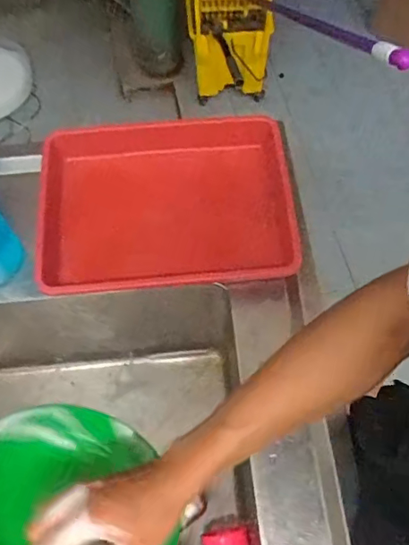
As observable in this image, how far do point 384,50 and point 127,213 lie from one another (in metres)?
0.46

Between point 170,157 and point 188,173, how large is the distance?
0.122 ft

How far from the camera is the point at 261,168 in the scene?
0.79 meters

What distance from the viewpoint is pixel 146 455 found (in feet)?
1.80

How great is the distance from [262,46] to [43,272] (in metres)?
1.30

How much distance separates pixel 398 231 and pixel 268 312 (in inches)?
47.63

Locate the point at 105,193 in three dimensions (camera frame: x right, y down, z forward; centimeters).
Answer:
(-15.9, -12.5, 81.2)

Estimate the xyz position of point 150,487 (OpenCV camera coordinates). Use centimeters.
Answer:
(-4.5, 18.0, 42.8)

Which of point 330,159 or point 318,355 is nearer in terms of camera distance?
point 318,355

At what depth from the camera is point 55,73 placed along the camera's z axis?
2.00 m

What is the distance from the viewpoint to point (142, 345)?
941 mm

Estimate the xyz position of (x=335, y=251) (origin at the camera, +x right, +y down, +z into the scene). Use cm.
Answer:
(43.4, -6.8, 170.8)

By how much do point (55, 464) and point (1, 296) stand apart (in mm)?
280

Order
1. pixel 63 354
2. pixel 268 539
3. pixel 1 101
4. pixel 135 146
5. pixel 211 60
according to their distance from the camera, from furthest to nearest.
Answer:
pixel 1 101 → pixel 211 60 → pixel 63 354 → pixel 135 146 → pixel 268 539

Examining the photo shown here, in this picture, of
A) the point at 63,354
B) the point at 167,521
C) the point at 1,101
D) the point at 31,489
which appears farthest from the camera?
the point at 1,101

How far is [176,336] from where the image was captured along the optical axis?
3.049 feet

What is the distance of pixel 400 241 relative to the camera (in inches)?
68.53

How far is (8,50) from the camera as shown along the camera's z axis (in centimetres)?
198.2

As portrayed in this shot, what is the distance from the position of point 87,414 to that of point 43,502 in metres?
0.11

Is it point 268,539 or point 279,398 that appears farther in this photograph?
point 268,539

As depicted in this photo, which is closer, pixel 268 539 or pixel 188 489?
pixel 188 489

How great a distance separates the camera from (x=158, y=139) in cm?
77.1

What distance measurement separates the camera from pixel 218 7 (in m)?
1.59
